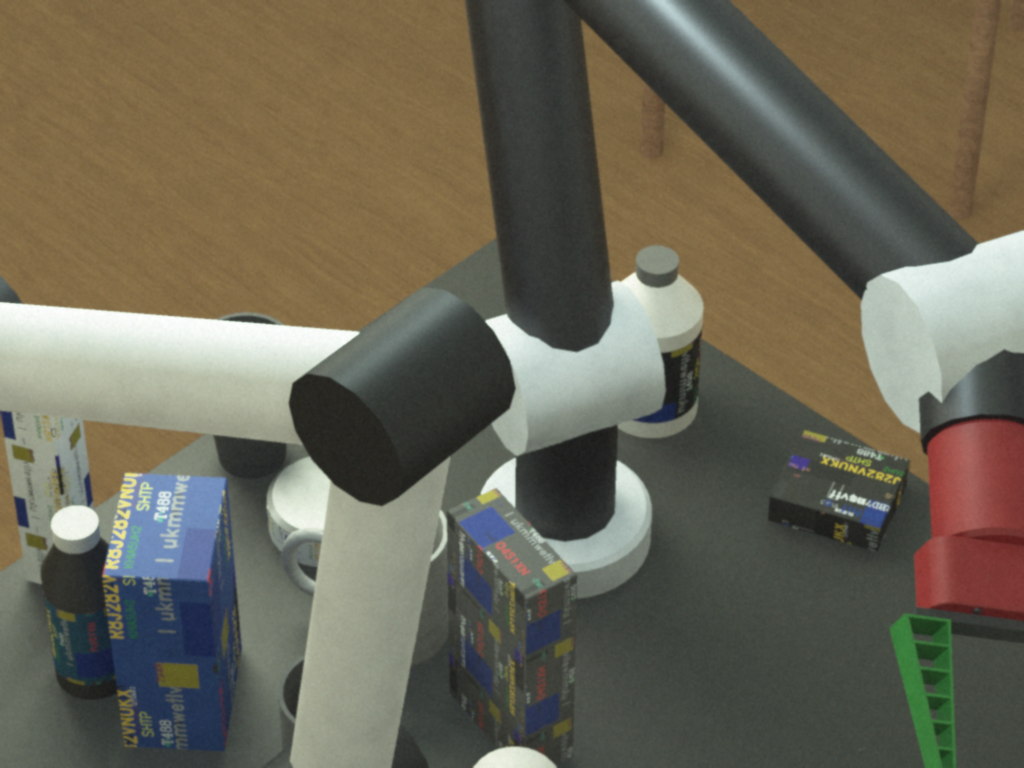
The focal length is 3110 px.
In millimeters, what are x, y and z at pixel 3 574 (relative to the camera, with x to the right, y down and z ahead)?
(-352, 132, 2151)

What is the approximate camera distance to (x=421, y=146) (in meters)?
3.781

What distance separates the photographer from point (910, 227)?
1.737 metres

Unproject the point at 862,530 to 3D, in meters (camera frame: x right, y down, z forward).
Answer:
(0.243, 0.102, 2.158)

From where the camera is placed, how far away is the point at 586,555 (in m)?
2.117

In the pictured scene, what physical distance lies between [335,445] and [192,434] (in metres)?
1.952

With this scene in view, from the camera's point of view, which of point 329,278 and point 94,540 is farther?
point 329,278

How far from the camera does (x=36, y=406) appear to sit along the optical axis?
1635 millimetres

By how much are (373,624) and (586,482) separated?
50.6cm

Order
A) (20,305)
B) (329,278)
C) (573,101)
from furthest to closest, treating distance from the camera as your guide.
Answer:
1. (329,278)
2. (573,101)
3. (20,305)

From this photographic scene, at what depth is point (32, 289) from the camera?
3.593 m

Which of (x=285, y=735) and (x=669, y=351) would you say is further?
(x=669, y=351)

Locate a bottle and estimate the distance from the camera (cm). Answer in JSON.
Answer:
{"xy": [78, 605], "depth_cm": 200.4}

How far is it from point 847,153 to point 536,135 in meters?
0.255

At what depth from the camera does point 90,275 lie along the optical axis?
3611 millimetres

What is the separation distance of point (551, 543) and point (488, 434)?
0.151 meters

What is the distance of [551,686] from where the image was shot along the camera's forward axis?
1971mm

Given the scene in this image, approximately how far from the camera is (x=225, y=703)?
202.9 cm
